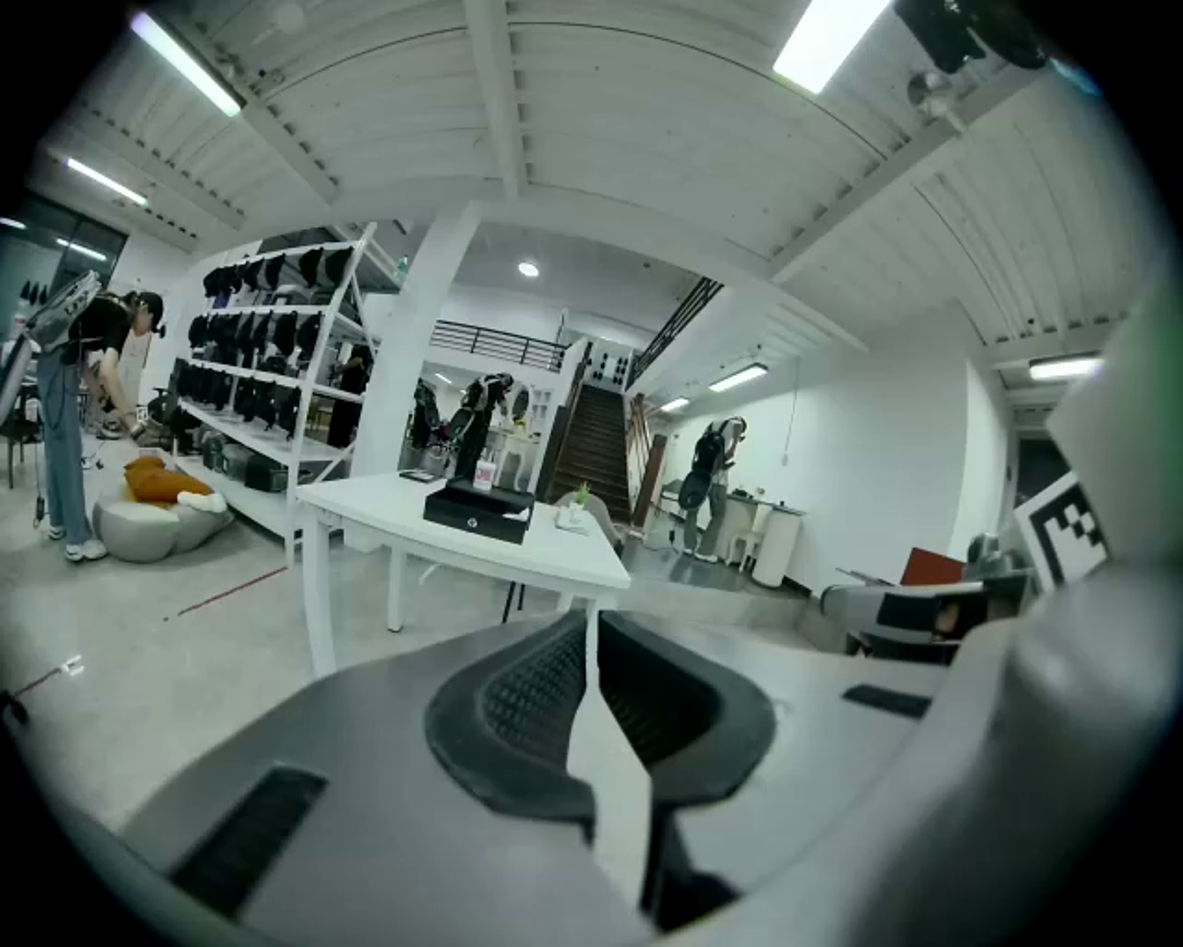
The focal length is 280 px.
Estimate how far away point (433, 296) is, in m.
1.625
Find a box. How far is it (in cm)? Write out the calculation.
Position in the image: (479, 511)
Edges: (428, 498), (529, 520)
Span in pixels = sqrt((529 - 428)^2 + (520 - 498)^2) = 103 px
True span ≈ 23.9 cm
Depth = focal length * true span / span in pixels = 280 * 23.9 / 103 = 65.0 cm
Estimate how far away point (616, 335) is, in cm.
637.6
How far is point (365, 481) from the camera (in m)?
0.717
